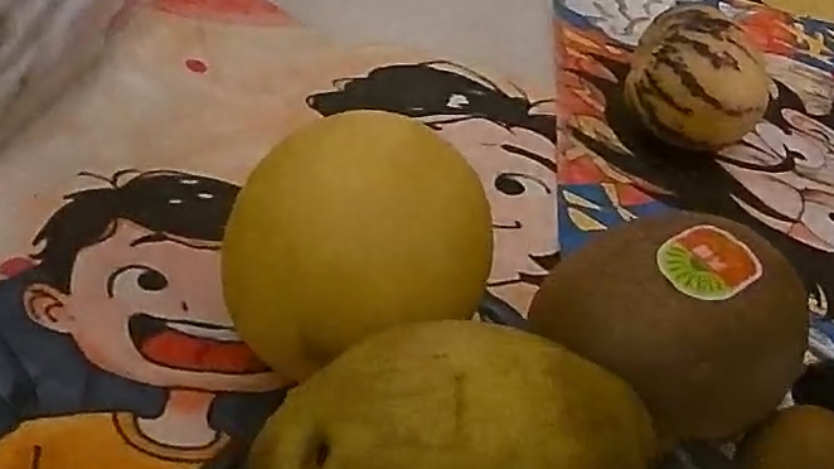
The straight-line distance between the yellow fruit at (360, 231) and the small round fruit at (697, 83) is 6.8 inches.
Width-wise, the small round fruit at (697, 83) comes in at 2.0 inches.
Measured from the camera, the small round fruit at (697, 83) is 11.9 inches away.
